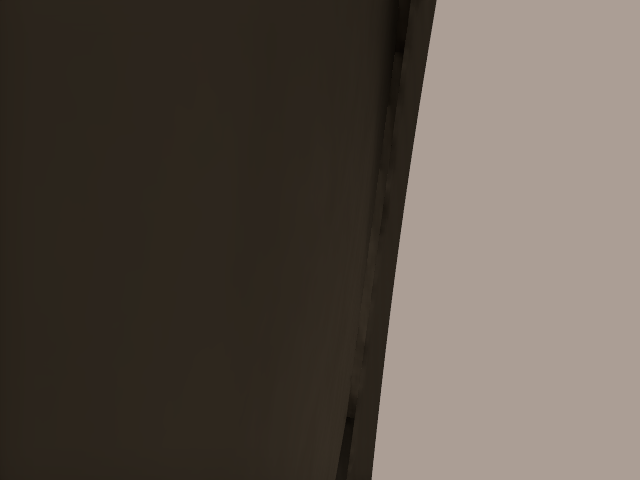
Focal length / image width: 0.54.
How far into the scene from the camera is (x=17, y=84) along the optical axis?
9.3 cm

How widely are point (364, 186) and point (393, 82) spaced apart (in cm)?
283.3

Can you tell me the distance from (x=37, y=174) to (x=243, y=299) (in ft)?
0.628

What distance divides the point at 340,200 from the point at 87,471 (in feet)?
2.365

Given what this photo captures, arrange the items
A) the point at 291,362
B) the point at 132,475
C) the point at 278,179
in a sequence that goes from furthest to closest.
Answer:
the point at 291,362 → the point at 278,179 → the point at 132,475

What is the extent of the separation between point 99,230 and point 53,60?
0.055 m

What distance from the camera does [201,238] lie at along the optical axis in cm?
20.1

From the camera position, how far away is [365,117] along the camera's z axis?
47.47 inches

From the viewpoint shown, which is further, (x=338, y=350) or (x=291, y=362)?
(x=338, y=350)

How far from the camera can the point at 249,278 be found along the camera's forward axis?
28.7 centimetres

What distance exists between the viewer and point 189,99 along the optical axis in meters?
0.171

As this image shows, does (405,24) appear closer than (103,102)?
No

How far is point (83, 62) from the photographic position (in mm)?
112

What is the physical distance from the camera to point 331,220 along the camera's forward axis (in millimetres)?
716

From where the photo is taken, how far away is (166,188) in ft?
0.533

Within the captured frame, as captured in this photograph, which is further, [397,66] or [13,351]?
[397,66]

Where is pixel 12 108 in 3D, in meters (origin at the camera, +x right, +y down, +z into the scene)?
(-0.081, -0.035, 0.093)

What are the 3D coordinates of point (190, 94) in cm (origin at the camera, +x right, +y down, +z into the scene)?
(-6.3, -7.1, 17.2)

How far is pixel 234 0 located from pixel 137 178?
13.0 centimetres

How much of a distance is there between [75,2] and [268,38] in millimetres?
175

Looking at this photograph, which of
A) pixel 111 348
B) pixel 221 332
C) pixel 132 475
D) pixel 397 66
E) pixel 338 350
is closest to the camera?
pixel 111 348

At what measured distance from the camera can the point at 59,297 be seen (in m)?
0.114

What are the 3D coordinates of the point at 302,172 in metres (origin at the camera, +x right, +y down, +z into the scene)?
(-0.021, -0.080, 0.418)
